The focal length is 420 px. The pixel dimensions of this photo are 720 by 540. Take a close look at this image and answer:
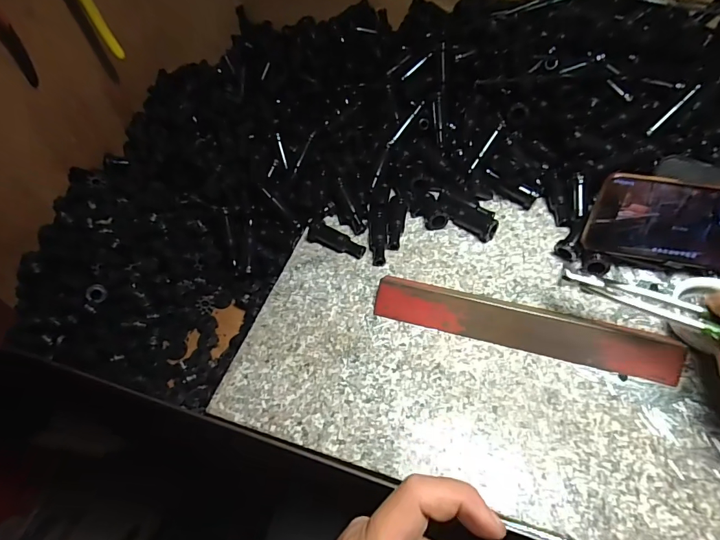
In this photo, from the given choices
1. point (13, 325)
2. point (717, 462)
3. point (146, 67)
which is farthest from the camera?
point (146, 67)

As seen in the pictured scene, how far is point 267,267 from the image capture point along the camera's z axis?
1.501 ft

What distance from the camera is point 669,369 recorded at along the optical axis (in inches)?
14.15

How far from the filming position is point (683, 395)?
35.3cm

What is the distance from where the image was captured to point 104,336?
1.333ft

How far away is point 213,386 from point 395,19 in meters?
0.577

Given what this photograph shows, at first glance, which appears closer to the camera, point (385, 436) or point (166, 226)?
point (385, 436)

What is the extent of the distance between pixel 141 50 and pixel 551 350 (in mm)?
583

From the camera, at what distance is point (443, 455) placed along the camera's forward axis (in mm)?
330

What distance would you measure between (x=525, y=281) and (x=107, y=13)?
1.780 feet

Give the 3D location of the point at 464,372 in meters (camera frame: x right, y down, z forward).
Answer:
(0.091, 0.090, 0.372)

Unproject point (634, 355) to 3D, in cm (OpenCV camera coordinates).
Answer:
(23.4, 7.3, 36.5)

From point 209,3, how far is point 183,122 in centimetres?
24.0

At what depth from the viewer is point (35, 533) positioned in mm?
1030

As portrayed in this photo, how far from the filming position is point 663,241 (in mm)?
410

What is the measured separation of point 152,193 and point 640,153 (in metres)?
0.521

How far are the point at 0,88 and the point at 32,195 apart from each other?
100mm

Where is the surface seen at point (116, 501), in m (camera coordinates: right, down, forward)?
(-0.590, 0.559, 1.002)

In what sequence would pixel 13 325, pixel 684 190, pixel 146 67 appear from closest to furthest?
pixel 684 190
pixel 13 325
pixel 146 67

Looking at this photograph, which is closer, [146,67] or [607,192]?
[607,192]

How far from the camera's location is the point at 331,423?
1.145ft

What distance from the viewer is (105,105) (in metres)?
0.490

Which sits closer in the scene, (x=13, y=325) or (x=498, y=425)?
(x=498, y=425)
